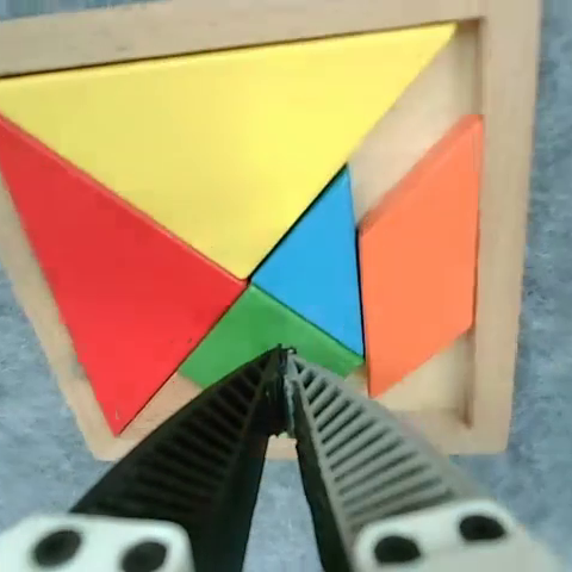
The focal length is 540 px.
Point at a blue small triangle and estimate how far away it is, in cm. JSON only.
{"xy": [312, 274], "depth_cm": 12.3}
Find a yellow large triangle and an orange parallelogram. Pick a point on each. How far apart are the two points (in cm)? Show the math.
Yellow large triangle: pixel (223, 143), depth ≈ 10.9 cm
Orange parallelogram: pixel (418, 262), depth ≈ 12.1 cm
Difference across the image ≈ 4.8 cm
Depth difference = 12.1 - 10.9 = 1.2 cm
Straight-line distance = sqrt(difference across the image^2 + depth difference^2) = sqrt(4.8^2 + 1.2^2) = 4.9 cm
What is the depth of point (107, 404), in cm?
14.9
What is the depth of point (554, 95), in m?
0.109
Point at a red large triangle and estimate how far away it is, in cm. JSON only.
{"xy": [104, 287], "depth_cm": 12.9}
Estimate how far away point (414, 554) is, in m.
0.072
